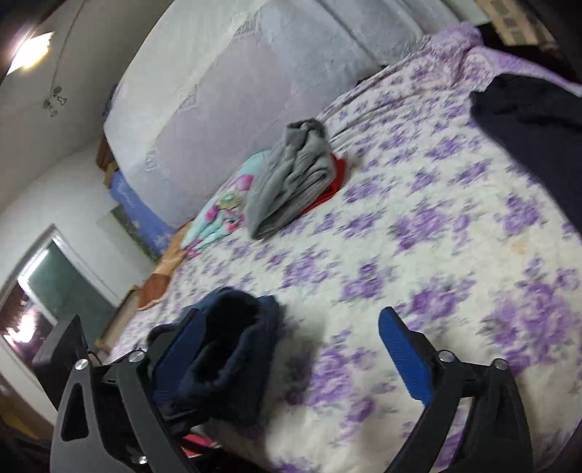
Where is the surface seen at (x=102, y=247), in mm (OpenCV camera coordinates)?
(-1668, -4, 1435)

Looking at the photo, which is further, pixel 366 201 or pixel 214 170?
pixel 214 170

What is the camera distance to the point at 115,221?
157.2cm

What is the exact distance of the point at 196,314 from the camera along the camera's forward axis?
9.7cm

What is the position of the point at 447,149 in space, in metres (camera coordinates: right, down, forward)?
(0.226, -0.144, 0.246)

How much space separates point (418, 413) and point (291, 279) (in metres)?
0.222

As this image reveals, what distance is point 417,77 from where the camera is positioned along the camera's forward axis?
0.453 meters

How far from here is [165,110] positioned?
0.856m

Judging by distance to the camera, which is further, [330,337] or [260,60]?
[260,60]

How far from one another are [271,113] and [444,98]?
0.669 metres

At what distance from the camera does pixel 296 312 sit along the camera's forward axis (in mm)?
232

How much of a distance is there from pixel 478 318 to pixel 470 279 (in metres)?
0.033

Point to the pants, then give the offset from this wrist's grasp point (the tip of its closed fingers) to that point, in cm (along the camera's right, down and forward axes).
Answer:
(225, 349), offset (-5.7, 4.9, 3.9)

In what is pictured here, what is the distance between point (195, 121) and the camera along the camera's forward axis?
88.2 centimetres

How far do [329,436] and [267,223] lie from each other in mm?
400

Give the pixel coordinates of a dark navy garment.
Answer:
(527,120)

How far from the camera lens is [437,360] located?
0.061 metres

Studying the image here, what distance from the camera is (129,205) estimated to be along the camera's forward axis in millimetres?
1491

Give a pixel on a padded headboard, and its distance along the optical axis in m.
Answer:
(236, 91), 0.766 m

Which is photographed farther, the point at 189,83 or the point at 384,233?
the point at 189,83
